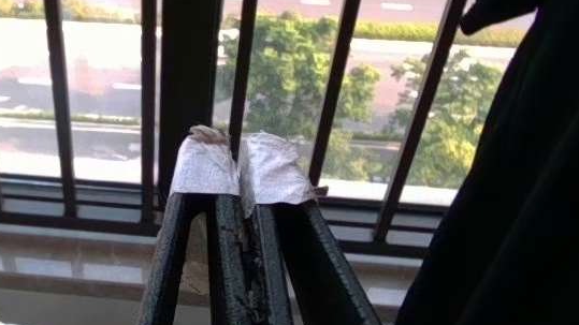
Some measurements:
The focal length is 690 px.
Question: Which one is more in the foreground, the spot at 344,34 or the spot at 70,312? Reply in plain English.
Answer: When the spot at 344,34 and the spot at 70,312 are compared by distance to the camera, the closer is the spot at 344,34.

Question: depth from camera for the spot at 178,111
Roughly is fine. Reply in plain English.
Answer: Judging by eye, the spot at 178,111 is 42 in from the camera.

Question: I'd like the distance from the camera to the spot at 133,83. Roughly is fine. Reply in plain English.
Answer: The spot at 133,83 has a depth from the camera of 41 in.

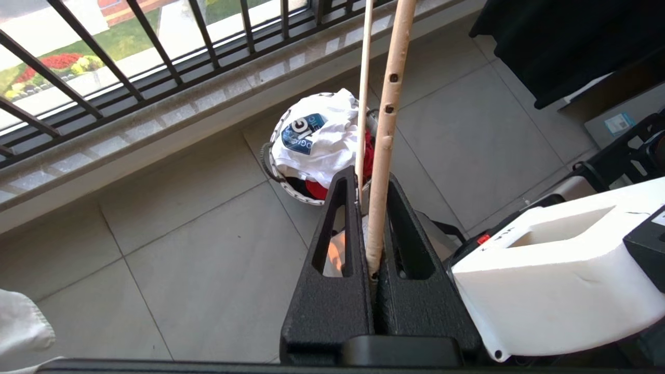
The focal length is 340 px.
Question: Which one is more in the foreground, the spot at 140,186 or the spot at 328,103? Reply in plain English.
Answer: When the spot at 140,186 and the spot at 328,103 are compared by distance to the camera, the closer is the spot at 328,103.

Question: depth from camera for the laundry basket @ 275,177
Roughly is fine. Reply in plain English.
Answer: Judging by eye, the laundry basket @ 275,177 is 41 in from the camera.

Question: I'd like the distance from the camera to the spot at 218,266. Roughly is fine. Reply in plain English.
Answer: The spot at 218,266 has a depth from the camera of 52 in.

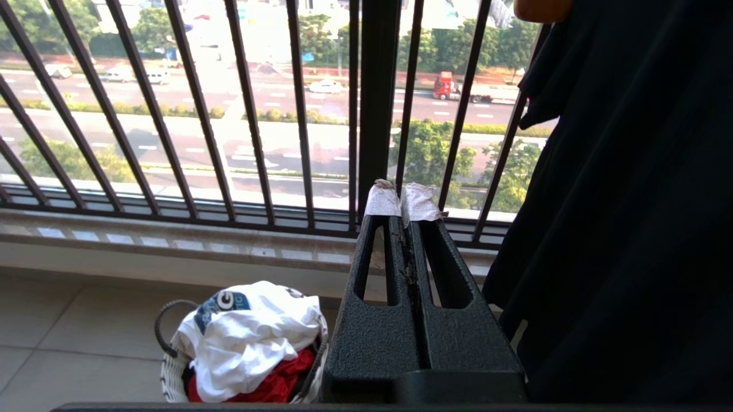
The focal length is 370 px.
Question: Which one is more in the foreground, the spot at 505,167 or the basket @ 172,381? Reply in plain English.
Answer: When the spot at 505,167 and the basket @ 172,381 are compared by distance to the camera, the closer is the basket @ 172,381.

Question: depth from camera for the red cloth @ 281,383
Roughly is fine. Reply in plain English.
Answer: Judging by eye, the red cloth @ 281,383 is 33 in from the camera.

Question: I'd like the distance from the camera to the garment @ 251,337. Roughly is fine. Reply in plain English.
Answer: The garment @ 251,337 has a depth from the camera of 33 in.

